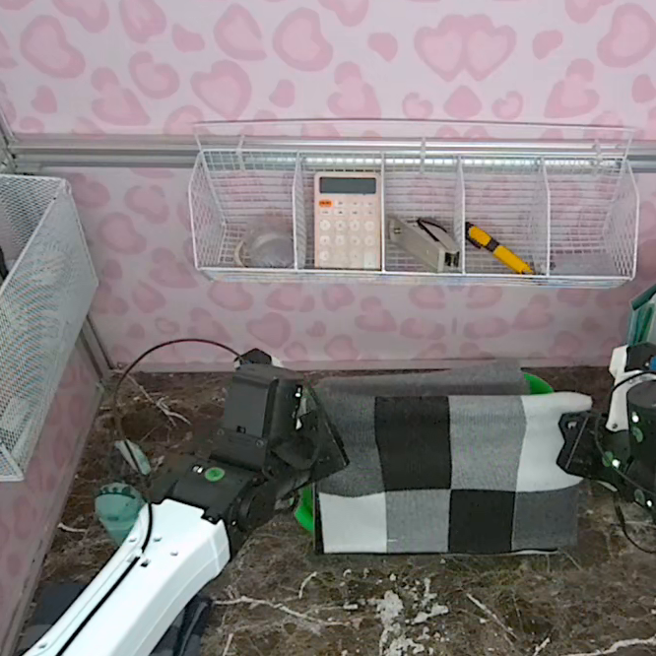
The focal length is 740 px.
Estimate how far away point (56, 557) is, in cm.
101.3
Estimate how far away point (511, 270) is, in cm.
98.8
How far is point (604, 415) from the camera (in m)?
0.737
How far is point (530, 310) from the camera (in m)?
1.197
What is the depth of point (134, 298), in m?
1.177
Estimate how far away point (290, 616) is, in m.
0.952
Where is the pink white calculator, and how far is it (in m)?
(339, 241), 0.970 m
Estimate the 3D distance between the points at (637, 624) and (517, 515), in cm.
23.0
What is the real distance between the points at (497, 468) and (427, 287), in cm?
43.3
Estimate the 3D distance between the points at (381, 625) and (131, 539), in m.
0.475
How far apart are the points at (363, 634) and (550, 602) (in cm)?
24.5
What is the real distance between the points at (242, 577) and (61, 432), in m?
0.423
